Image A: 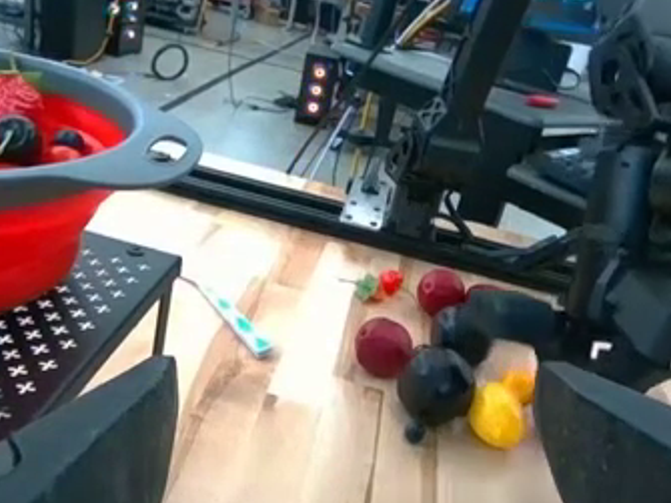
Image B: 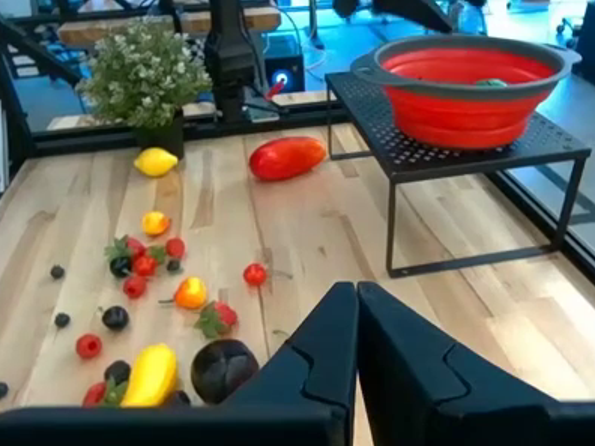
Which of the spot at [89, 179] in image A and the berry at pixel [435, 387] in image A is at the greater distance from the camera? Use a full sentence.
In terms of distance to the camera, between the spot at [89, 179] in image A and the berry at pixel [435, 387] in image A the larger belongs to the berry at pixel [435, 387] in image A.
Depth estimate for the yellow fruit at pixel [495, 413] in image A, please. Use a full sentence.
The distance between the lens and the yellow fruit at pixel [495, 413] in image A is 48.0 centimetres.
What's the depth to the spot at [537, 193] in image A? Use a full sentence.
The spot at [537, 193] in image A sits 88.3 centimetres from the camera.
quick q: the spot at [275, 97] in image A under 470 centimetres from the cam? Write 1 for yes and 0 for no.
1
